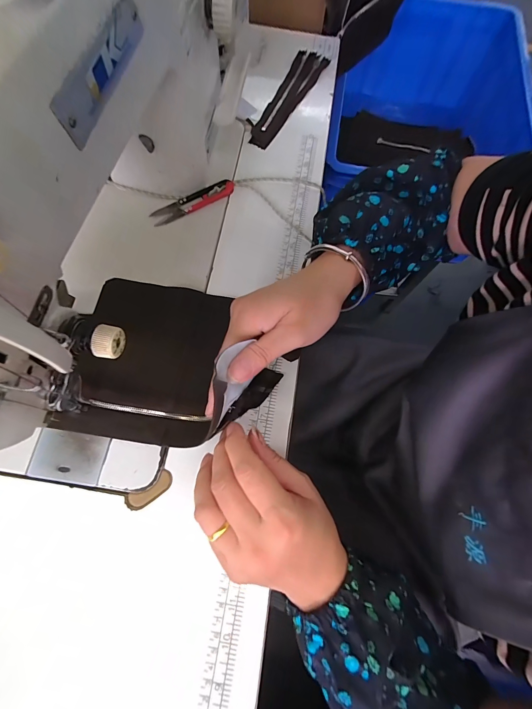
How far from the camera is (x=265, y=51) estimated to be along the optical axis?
17.97 inches

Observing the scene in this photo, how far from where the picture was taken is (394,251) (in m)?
0.287

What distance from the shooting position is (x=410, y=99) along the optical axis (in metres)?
0.797

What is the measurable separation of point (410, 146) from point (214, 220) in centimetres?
53.0

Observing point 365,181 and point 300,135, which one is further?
point 300,135

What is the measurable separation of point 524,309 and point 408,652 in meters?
0.271

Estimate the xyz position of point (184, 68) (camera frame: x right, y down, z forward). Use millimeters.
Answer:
(-71, -247, 269)

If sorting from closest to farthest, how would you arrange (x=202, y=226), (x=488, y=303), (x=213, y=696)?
(x=213, y=696) < (x=488, y=303) < (x=202, y=226)

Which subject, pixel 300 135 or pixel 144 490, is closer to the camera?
pixel 144 490

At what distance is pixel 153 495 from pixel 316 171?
0.420 meters

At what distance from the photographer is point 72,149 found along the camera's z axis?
166mm

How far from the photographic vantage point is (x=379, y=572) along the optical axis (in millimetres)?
248

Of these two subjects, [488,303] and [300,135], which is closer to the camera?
[488,303]

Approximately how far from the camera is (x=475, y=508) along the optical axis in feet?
0.811

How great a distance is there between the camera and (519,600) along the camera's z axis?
204 mm

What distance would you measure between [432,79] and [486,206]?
2.470ft

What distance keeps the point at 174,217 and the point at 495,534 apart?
1.391 feet

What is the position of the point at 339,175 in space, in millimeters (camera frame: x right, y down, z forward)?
(120, -291, 507)

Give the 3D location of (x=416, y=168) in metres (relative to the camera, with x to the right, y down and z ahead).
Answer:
(0.141, -0.174, 0.292)

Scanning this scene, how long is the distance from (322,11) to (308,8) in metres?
0.021

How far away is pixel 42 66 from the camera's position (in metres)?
0.146

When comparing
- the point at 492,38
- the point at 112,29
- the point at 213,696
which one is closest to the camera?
the point at 112,29

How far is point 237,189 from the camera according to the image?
1.269 ft
